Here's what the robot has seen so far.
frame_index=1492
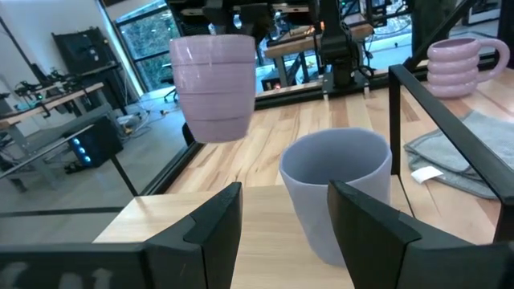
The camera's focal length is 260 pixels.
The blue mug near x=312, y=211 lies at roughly 20.1 cm from the camera.
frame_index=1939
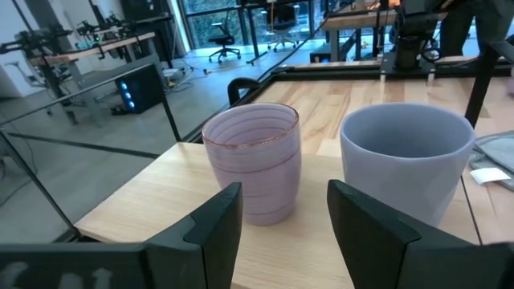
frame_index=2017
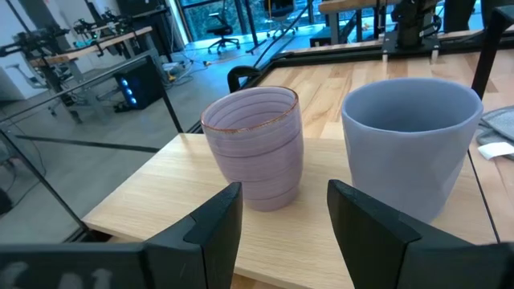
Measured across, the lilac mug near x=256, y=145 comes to 7.8 cm.
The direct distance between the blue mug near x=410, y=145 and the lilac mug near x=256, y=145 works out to 10.4 cm.
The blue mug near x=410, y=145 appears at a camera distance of 16.0 cm.
